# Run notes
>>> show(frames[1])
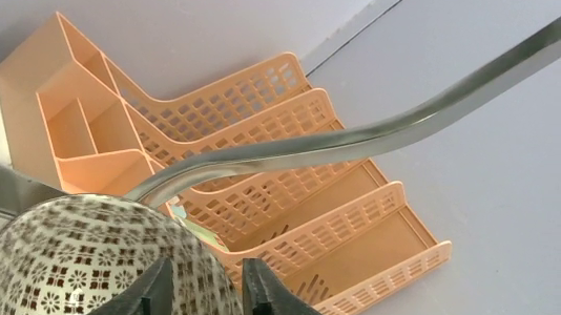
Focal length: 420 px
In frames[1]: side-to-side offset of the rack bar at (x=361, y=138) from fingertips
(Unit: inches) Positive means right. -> 2.9
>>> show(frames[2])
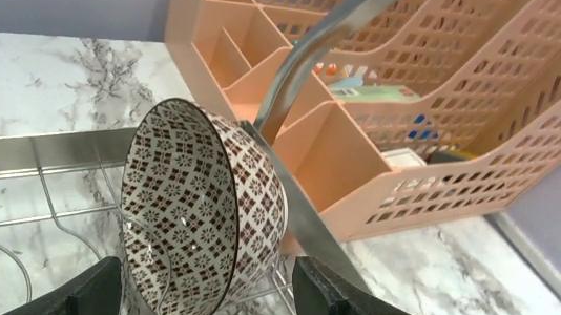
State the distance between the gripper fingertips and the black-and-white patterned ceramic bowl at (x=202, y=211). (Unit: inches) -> 4.6
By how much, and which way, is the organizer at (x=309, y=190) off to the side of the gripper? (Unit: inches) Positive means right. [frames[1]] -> 4.7
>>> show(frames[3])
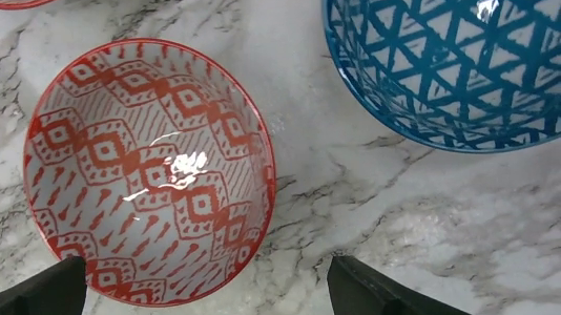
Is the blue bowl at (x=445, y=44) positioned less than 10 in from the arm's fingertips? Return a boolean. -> true
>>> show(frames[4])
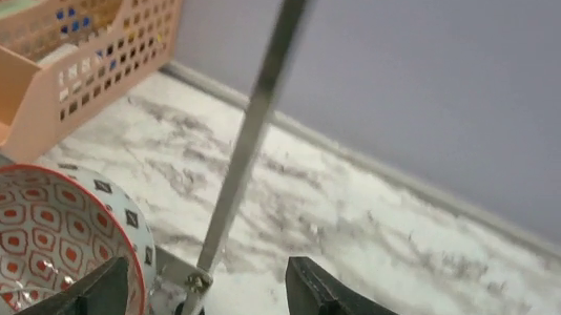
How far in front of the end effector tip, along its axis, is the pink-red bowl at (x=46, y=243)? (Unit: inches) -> 2.8
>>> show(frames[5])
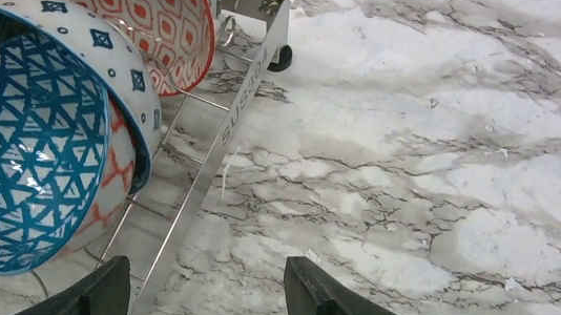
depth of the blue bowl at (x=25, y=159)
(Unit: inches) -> 9.5
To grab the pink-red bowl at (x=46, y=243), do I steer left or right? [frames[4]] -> left
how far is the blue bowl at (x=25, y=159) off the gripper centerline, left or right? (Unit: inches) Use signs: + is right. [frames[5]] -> -4.3
